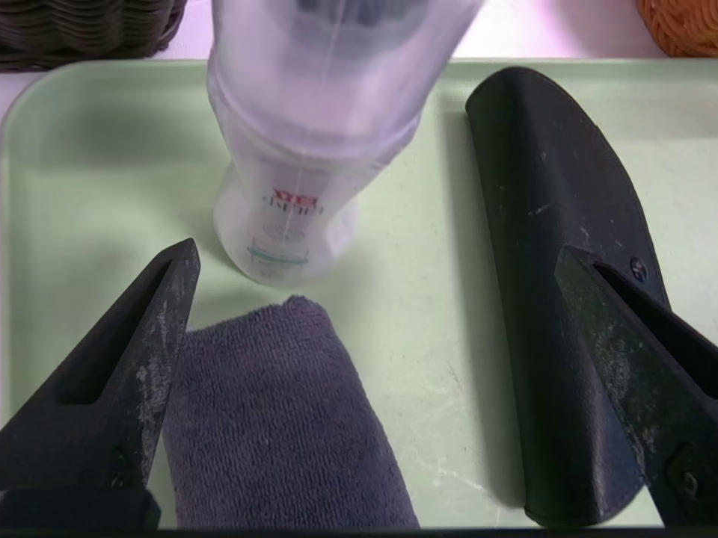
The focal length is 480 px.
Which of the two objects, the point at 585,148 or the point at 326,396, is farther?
the point at 585,148

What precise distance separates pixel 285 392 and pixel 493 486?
0.10 m

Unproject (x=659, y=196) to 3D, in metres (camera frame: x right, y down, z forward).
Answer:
(0.153, -0.037, 0.251)

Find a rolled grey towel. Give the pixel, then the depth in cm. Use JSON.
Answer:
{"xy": [280, 425], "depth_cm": 13.5}

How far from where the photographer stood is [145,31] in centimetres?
17.7

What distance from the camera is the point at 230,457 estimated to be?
0.13 meters

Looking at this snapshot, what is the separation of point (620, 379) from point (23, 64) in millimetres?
229

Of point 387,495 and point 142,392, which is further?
point 387,495

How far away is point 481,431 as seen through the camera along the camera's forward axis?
19.4 cm

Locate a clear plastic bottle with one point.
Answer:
(310,150)

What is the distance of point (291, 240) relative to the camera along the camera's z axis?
13.6cm

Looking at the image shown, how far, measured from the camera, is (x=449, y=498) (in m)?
0.18

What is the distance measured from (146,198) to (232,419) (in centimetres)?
10.0

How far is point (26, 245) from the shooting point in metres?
0.17

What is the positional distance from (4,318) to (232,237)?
8.5cm

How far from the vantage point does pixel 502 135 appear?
0.664 ft

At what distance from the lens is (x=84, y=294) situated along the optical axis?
172 millimetres

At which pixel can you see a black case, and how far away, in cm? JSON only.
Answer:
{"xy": [550, 223], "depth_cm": 18.5}

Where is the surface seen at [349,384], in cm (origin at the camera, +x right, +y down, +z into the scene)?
(-0.3, 3.5, 14.7)

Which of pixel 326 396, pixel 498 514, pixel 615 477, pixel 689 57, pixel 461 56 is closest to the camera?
pixel 326 396
